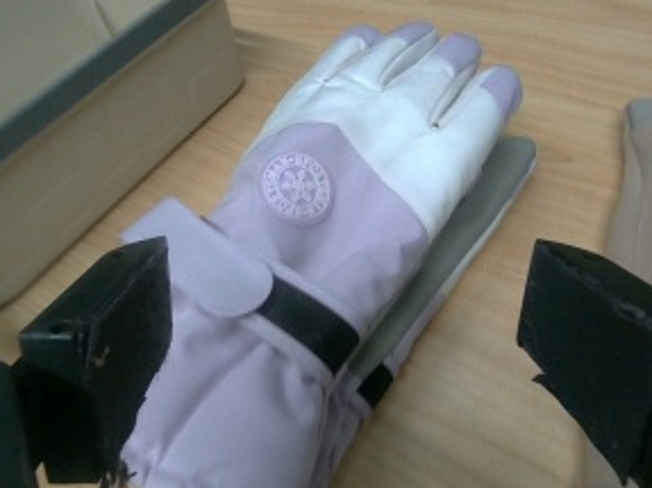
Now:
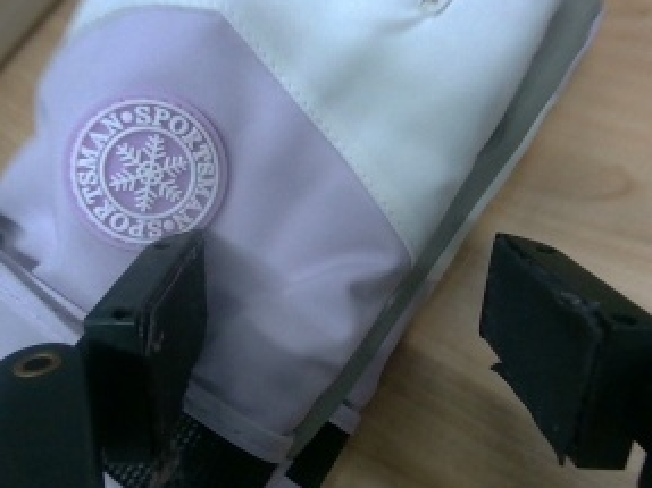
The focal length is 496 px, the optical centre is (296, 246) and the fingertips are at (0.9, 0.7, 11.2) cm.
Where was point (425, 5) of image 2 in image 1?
[432, 127]
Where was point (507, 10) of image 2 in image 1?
[470, 130]
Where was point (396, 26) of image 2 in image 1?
[418, 135]
